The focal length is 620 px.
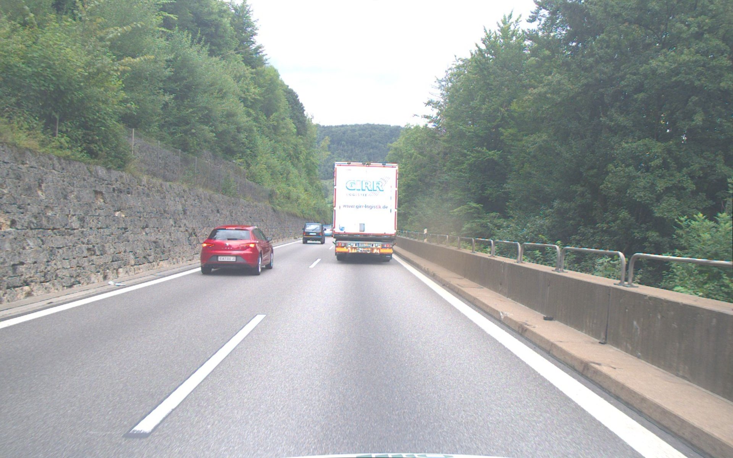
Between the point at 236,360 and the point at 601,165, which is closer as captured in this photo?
the point at 236,360

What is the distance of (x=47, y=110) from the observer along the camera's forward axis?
48.0 ft

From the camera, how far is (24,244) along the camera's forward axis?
463 inches

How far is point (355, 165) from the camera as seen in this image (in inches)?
950

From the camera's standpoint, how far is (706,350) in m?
5.63

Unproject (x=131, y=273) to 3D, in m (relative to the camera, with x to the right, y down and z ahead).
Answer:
(-6.53, 1.24, 16.69)

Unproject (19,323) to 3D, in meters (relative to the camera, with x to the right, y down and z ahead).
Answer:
(-5.22, 1.39, 9.11)

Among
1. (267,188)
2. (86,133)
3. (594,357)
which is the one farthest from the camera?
(267,188)

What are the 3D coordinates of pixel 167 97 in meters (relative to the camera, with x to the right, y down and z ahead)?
(-7.81, -4.67, 23.53)

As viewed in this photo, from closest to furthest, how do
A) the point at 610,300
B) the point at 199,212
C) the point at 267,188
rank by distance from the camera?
the point at 610,300
the point at 199,212
the point at 267,188

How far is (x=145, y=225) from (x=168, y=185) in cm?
381

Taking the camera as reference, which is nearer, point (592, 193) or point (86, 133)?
point (86, 133)

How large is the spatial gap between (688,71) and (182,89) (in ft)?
68.0

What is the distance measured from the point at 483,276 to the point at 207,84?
19.9 metres

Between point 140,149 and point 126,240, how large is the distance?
659 centimetres

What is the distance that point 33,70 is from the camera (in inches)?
589

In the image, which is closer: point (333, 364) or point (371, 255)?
point (333, 364)

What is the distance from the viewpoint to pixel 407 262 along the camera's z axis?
26.9 metres

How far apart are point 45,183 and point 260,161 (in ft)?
141

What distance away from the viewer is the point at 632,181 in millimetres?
18914

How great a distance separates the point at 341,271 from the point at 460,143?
34212mm

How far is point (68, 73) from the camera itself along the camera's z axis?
48.1ft

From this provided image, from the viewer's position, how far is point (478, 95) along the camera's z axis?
4621 centimetres
